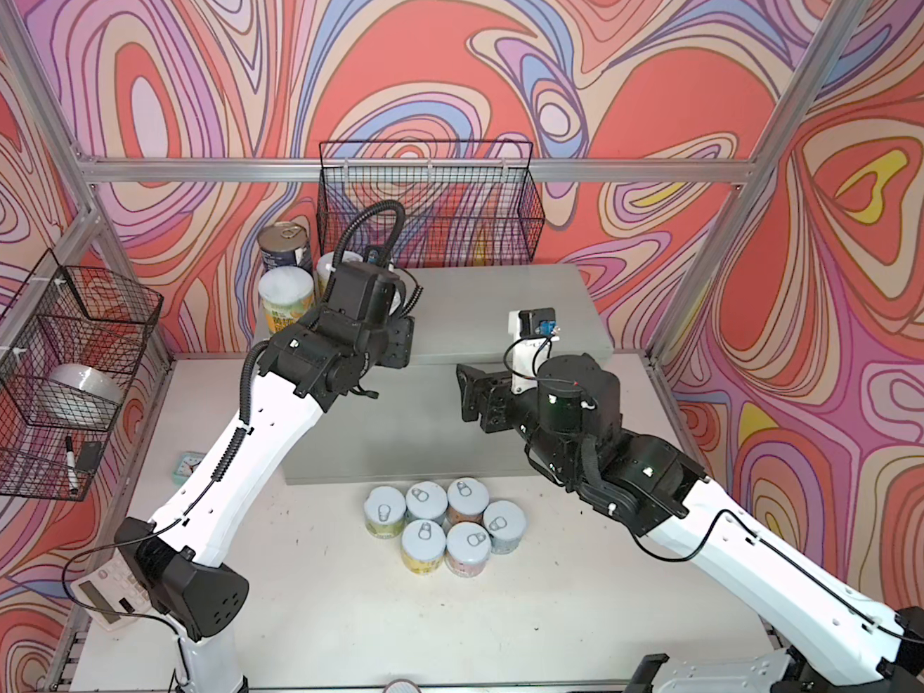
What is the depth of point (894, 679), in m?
0.382
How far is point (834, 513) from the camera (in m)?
0.776
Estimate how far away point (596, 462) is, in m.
0.474
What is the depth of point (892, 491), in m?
0.688
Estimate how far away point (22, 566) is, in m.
0.793
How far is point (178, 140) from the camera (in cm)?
89.3
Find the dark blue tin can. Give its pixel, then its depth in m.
(281, 243), 0.752 m
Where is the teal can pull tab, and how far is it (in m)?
(426, 500), 0.925 m
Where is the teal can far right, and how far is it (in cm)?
(506, 521), 89.9 cm
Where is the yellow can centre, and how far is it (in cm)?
(423, 542), 87.8 cm
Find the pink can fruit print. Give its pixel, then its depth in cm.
(469, 546), 87.1 cm
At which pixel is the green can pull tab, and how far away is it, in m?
(384, 507), 0.911 m
